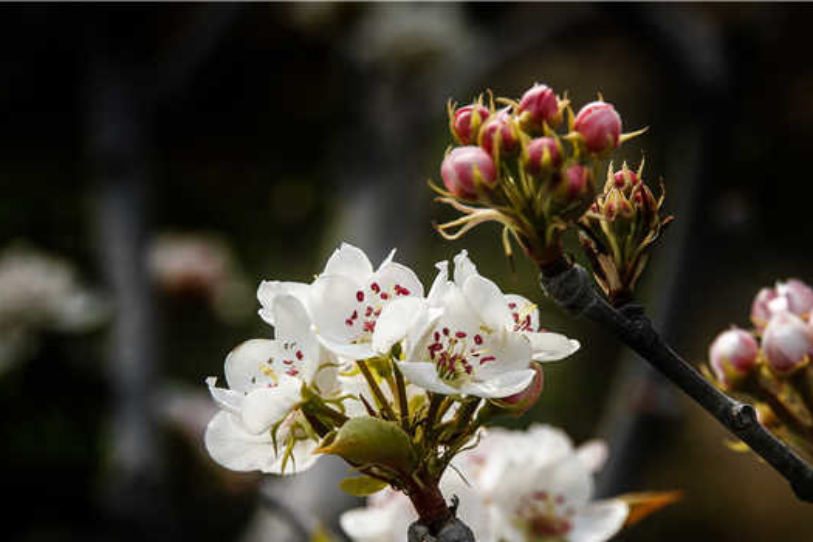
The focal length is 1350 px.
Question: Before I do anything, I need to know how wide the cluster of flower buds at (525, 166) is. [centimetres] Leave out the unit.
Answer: 3.9

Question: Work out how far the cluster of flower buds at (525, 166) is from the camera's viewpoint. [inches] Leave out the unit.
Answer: 9.7

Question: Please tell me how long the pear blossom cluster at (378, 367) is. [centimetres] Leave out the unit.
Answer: 7.1

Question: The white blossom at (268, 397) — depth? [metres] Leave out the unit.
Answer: 0.255

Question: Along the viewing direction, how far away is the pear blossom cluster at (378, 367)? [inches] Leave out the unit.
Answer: 10.4

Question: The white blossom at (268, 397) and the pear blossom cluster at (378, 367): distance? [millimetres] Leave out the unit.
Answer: 23

